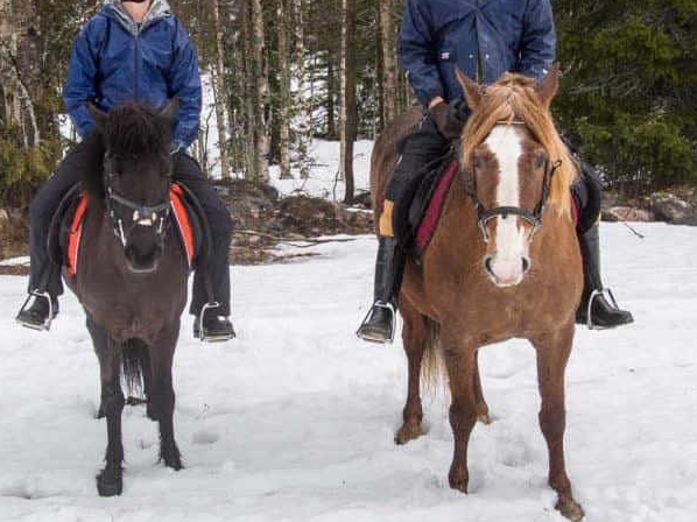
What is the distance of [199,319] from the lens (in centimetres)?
545

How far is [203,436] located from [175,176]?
1.77 metres

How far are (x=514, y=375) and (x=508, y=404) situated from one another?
26.9 inches

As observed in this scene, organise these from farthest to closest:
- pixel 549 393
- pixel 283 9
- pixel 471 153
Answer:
pixel 283 9 → pixel 549 393 → pixel 471 153

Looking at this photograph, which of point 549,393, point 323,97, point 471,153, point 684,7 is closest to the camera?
point 471,153

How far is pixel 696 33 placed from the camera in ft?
46.4

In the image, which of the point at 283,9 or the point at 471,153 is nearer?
the point at 471,153

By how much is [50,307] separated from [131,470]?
44.8 inches

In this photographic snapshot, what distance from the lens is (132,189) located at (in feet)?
14.2

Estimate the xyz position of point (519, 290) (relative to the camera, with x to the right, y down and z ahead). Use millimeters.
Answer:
(844, 144, 4191)

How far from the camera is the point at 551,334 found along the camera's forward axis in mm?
4380

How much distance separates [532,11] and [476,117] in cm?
129

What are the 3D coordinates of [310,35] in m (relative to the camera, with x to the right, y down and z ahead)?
(-1.41, -8.40, 30.94)

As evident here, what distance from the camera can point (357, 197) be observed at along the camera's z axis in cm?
1903

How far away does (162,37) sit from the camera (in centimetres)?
524

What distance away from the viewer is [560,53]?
14561 mm

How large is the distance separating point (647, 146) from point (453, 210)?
33.3 ft

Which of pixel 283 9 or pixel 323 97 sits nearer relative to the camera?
pixel 283 9

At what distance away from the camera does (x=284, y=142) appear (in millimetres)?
22967

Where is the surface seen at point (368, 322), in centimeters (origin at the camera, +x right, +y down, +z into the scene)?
(12, 35, 492)

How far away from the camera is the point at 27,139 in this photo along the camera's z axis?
40.1ft

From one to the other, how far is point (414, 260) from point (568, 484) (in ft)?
4.89
